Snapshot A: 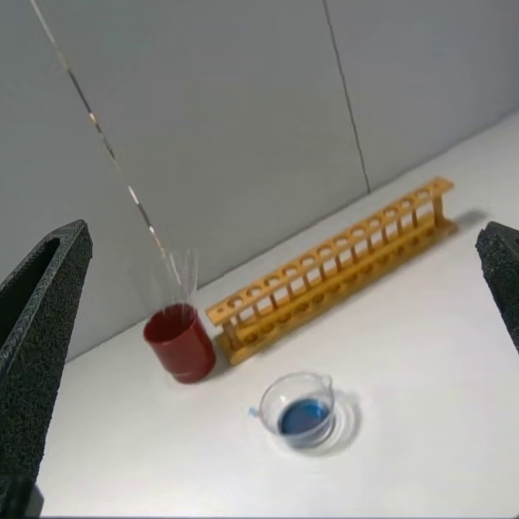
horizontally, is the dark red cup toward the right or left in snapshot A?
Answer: left
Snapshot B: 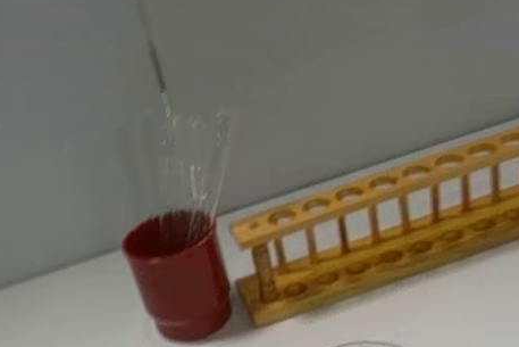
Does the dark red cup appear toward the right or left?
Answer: left
